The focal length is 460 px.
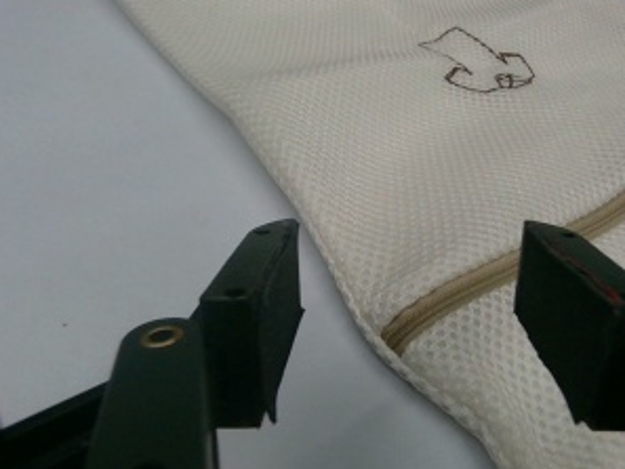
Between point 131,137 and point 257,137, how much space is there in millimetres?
57

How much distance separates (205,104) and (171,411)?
0.198 metres

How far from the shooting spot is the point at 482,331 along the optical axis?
5.57 inches

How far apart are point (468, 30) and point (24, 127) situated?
0.258m

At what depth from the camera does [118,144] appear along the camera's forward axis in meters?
0.212

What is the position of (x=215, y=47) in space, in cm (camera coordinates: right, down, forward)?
(-5.4, -10.6, 26.2)

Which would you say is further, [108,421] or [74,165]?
[74,165]

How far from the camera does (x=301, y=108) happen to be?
0.733 feet

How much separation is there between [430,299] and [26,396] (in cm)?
12.5

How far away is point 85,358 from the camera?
14.9cm

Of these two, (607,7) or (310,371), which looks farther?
(607,7)

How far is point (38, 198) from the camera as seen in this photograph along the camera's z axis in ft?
0.624

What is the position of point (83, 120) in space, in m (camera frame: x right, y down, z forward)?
(-0.105, -0.053, 0.222)

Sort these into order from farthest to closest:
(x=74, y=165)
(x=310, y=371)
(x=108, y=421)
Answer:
(x=74, y=165) → (x=310, y=371) → (x=108, y=421)

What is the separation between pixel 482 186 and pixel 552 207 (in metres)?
0.031

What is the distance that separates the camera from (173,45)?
262 millimetres

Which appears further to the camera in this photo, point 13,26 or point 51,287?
point 13,26

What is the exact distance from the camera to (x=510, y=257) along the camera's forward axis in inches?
6.49

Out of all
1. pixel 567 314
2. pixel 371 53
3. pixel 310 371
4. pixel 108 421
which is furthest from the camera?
pixel 371 53

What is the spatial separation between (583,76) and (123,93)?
0.266 meters

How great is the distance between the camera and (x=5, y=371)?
5.75 inches

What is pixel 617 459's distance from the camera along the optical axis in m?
0.108

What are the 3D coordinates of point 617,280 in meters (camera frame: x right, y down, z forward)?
(0.050, 0.008, 0.069)
